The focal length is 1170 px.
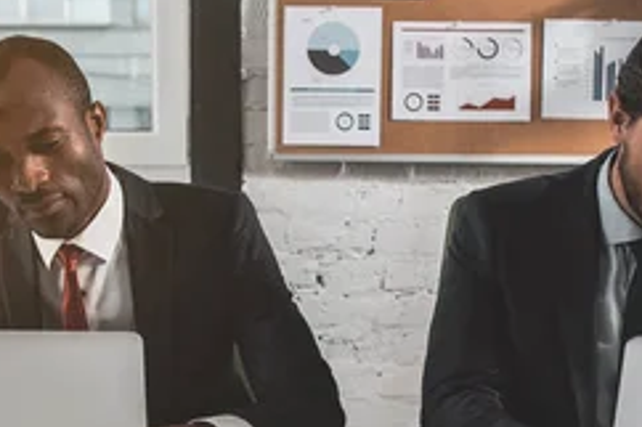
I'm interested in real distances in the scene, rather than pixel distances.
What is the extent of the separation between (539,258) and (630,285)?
0.53 ft

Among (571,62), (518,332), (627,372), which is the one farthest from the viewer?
(571,62)

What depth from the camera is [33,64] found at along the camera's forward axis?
1.96 meters

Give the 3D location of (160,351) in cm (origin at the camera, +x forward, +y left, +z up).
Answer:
(183, 25, -22)

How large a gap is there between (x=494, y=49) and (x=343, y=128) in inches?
16.1

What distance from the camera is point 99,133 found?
2.03 m

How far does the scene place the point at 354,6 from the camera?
285 centimetres

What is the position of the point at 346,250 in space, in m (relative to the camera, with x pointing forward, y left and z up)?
(2.88, -0.06, -0.09)

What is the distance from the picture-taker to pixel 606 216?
1.88 metres

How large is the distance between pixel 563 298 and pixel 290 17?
1273 millimetres

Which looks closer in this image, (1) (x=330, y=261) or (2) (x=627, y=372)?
(2) (x=627, y=372)

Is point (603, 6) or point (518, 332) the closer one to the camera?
point (518, 332)

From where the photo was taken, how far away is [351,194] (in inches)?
113

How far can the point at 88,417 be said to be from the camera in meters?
1.19

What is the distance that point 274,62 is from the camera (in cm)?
285

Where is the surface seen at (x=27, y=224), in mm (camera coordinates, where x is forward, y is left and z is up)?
(1952, 483, -19)

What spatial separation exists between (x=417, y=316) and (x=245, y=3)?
34.1 inches

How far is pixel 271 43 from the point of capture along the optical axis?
2851 millimetres

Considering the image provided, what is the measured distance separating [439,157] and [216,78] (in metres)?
0.57

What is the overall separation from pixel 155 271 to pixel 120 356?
2.49ft

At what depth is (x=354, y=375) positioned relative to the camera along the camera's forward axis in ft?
9.43

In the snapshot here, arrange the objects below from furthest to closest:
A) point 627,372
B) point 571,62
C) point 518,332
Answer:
point 571,62
point 518,332
point 627,372
